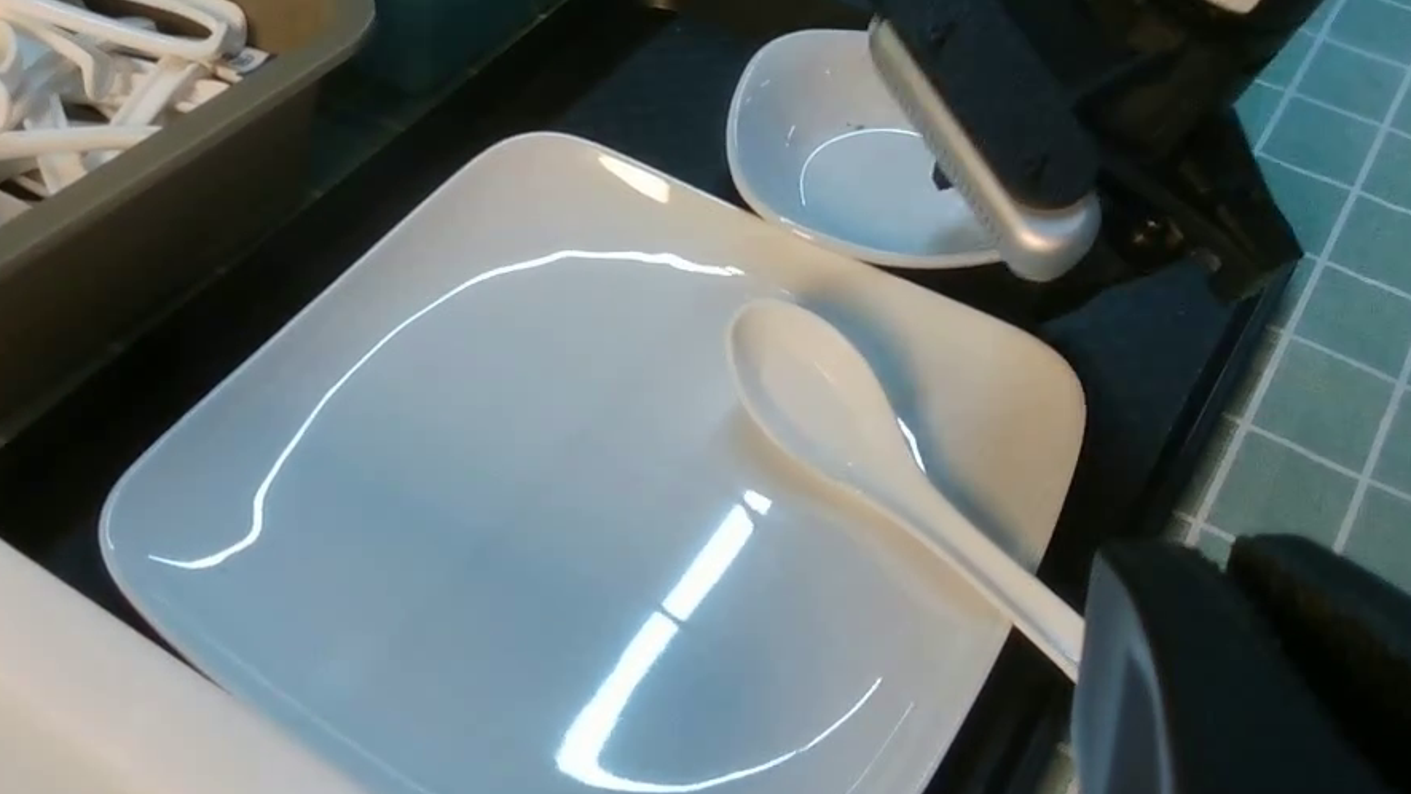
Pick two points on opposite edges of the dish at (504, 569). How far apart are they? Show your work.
Physical size ≈ 24.0 cm
Edge pixels: (239, 368), (976, 692)
Size in pixels = √((976 − 239)² + (692 − 368)²) = 805 px
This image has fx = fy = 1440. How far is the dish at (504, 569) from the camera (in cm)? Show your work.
Distance from the camera = focal length × physical size / size in pixels = 1440 × 24.0 / 805 = 42.9 cm
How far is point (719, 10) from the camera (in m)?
0.622
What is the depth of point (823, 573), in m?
0.422
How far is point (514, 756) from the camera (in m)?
0.379
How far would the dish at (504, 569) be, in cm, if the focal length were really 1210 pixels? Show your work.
Distance from the camera = focal length × physical size / size in pixels = 1210 × 24.0 / 805 = 36.1 cm
